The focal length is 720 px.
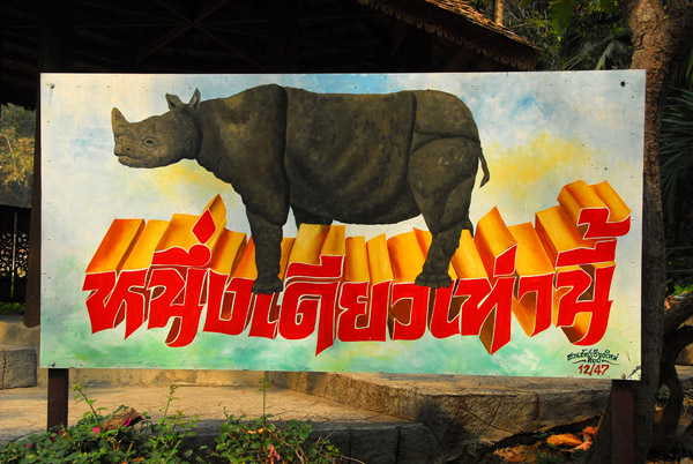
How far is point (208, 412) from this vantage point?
465 centimetres

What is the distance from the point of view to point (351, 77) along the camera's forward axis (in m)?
3.38

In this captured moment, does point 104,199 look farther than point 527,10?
No

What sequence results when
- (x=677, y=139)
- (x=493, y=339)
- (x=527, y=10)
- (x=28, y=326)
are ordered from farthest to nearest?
(x=527, y=10) > (x=677, y=139) > (x=28, y=326) > (x=493, y=339)

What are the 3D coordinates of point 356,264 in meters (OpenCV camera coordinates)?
(0.05, 0.15, 3.28)

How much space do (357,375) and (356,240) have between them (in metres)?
1.95

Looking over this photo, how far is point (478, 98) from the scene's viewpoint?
3.29 meters

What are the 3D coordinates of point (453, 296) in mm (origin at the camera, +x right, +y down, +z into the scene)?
(483, 290, 3236)

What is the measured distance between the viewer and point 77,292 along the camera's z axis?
3352 mm

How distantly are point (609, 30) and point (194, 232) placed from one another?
15663 millimetres

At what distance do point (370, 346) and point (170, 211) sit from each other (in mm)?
1126

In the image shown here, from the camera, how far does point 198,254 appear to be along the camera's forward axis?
333cm

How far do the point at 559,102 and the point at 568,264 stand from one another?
2.43ft

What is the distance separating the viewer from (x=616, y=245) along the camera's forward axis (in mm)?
3182

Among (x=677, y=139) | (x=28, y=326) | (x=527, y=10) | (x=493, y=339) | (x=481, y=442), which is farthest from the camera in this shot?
(x=527, y=10)

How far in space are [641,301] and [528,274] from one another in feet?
2.09

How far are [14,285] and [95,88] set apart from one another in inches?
266

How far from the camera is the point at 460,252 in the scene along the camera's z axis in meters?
3.26

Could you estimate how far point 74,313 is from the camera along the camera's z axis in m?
3.35

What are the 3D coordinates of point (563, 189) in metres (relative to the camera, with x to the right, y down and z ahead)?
(0.98, -0.19, 3.24)

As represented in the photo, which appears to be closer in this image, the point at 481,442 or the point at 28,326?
the point at 481,442

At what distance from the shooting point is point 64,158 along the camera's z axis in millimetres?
3383

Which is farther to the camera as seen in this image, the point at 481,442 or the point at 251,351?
the point at 481,442
